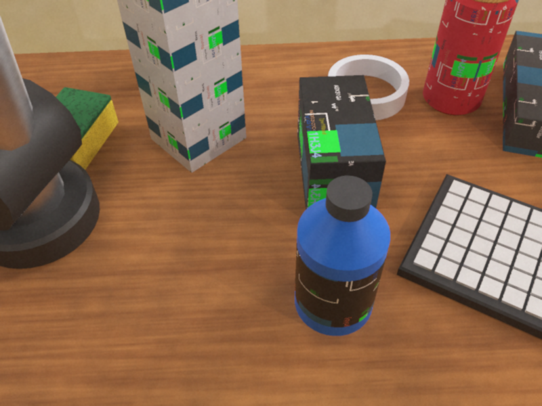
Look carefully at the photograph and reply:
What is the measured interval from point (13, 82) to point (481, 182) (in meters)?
0.44

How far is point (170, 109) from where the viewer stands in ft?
1.69

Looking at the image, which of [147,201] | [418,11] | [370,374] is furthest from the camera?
[418,11]

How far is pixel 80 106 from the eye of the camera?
1.878 feet

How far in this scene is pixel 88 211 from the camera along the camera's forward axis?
49.5 cm

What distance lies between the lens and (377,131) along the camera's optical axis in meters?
0.48

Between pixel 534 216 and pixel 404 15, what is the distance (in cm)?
54.7

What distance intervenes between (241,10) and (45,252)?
58.8 centimetres

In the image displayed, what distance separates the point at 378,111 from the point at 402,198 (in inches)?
4.69

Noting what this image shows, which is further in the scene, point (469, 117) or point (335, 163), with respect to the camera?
point (469, 117)

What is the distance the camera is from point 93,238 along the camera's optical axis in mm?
508

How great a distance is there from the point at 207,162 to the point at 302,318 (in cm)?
20.8

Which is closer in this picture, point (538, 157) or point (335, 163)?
point (335, 163)

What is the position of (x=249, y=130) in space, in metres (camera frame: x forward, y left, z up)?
(0.603, 0.024, 0.081)

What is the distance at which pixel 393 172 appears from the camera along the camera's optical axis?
0.56 metres

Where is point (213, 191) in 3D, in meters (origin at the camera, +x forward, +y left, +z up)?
(0.545, 0.059, 0.011)

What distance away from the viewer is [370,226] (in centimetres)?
36.6

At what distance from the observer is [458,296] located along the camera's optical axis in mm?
451

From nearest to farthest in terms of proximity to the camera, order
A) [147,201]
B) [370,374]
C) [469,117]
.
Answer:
[370,374], [147,201], [469,117]

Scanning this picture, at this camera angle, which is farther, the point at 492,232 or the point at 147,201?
the point at 147,201

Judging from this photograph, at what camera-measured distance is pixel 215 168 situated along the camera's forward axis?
0.57 m

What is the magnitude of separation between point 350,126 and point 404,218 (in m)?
0.11

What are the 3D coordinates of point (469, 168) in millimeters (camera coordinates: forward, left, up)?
(561, -207, 36)
